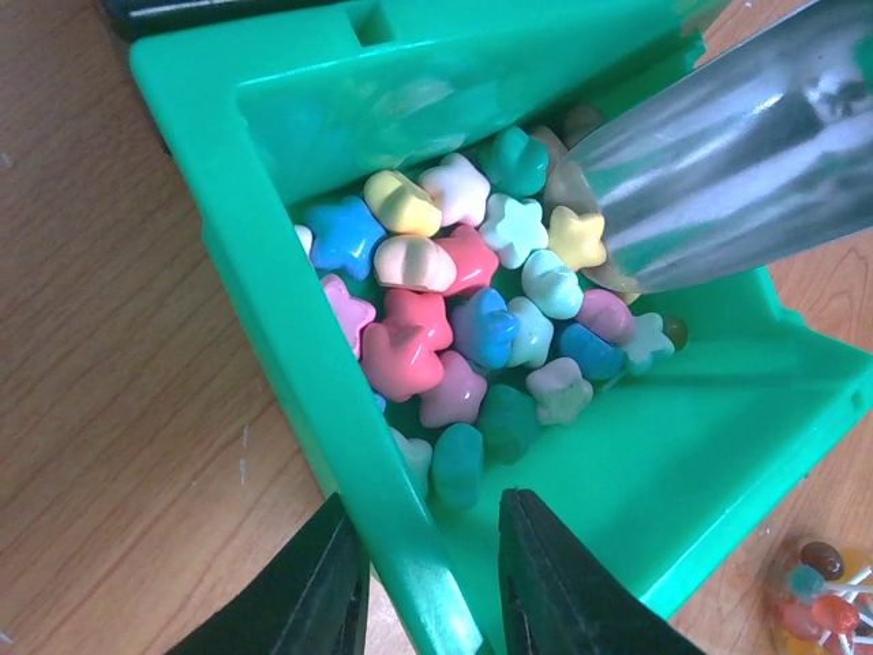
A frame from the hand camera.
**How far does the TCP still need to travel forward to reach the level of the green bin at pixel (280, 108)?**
0.022 meters

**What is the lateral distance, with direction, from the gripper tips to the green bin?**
0.026 meters left

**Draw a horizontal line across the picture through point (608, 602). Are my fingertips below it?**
no

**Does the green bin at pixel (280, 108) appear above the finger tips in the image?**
yes

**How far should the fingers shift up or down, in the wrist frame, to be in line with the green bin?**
0.068 meters up

